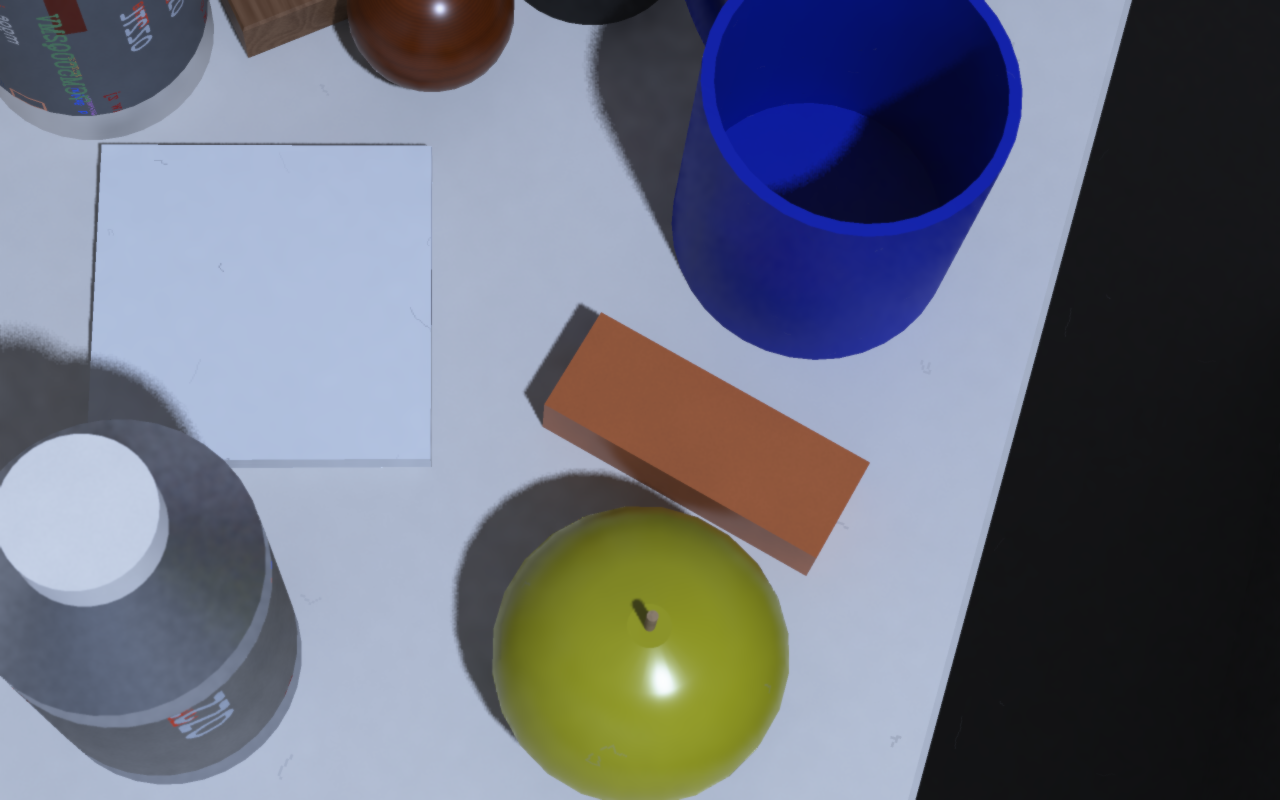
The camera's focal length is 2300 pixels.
d(the surface at [70, 264], the bottle at [143, 601]) = 169 millimetres
d(the block at [703, 443], the tile at [268, 300]) = 115 millimetres
the tile at [268, 300] camera distance = 576 millimetres
